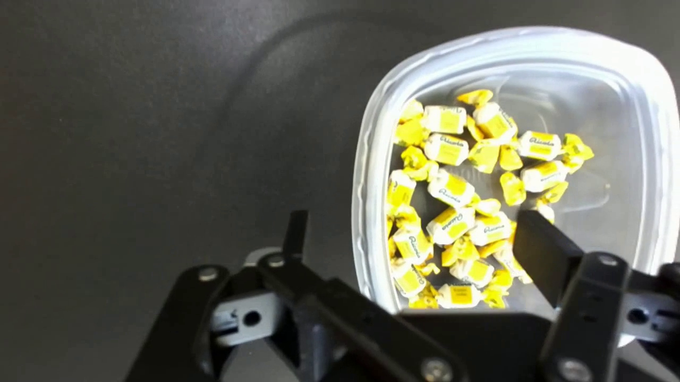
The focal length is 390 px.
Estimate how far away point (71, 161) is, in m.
0.20
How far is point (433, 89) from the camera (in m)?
0.20
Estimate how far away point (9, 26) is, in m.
0.18
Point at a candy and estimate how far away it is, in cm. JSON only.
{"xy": [447, 150], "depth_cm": 21.3}
